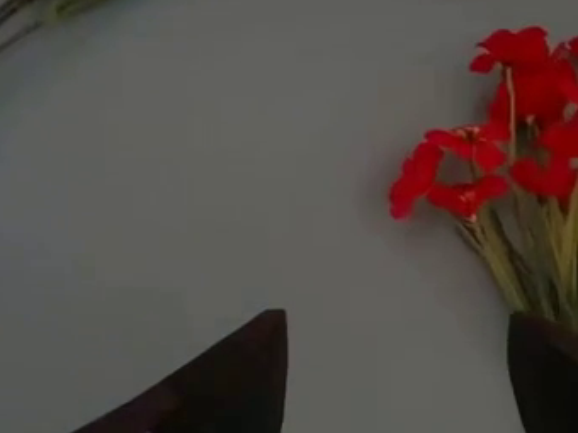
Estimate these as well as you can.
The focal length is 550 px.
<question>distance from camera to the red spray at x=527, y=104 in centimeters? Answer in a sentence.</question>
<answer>The range from the camera to the red spray at x=527, y=104 is 23.9 cm.</answer>
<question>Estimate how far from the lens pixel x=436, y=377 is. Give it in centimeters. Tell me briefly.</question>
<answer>The depth of pixel x=436, y=377 is 23.6 cm.</answer>
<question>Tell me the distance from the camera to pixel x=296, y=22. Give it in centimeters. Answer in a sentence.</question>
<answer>In this image, the depth of pixel x=296, y=22 is roughly 25.5 cm.</answer>
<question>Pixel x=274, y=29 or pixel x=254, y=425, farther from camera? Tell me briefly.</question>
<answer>For pixel x=274, y=29 versus pixel x=254, y=425, the deeper object is pixel x=274, y=29.</answer>
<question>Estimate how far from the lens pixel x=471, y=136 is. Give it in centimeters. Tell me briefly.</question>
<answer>Pixel x=471, y=136 appears at a camera distance of 23.1 cm.</answer>
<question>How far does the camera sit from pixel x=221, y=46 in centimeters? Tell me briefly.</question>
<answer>Judging by eye, pixel x=221, y=46 is 24.9 cm from the camera.</answer>
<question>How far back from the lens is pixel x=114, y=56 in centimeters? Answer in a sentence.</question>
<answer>The distance between the camera and pixel x=114, y=56 comes out to 24.3 cm.</answer>
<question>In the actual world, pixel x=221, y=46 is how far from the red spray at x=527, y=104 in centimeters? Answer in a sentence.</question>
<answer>The direct distance between pixel x=221, y=46 and the red spray at x=527, y=104 works out to 13.8 cm.</answer>
